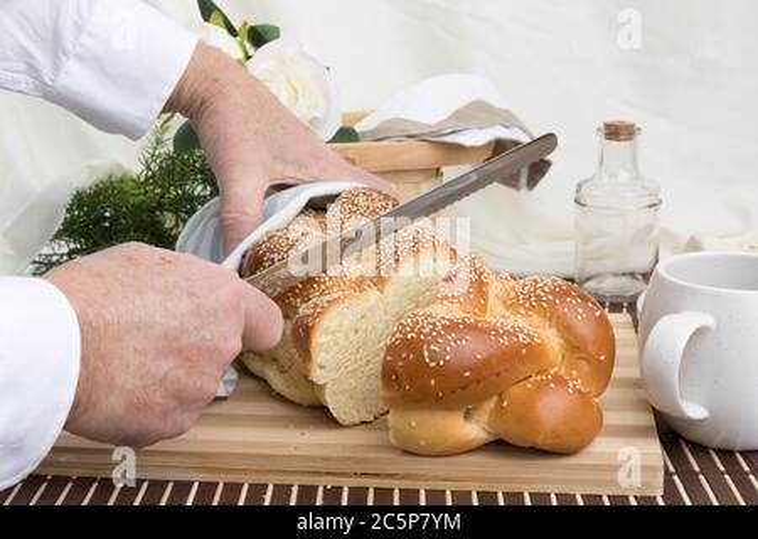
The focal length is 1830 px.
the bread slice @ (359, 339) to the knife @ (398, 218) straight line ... 0.1 meters
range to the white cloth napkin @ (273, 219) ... 1.4 meters
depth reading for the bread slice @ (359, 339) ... 1.3 meters
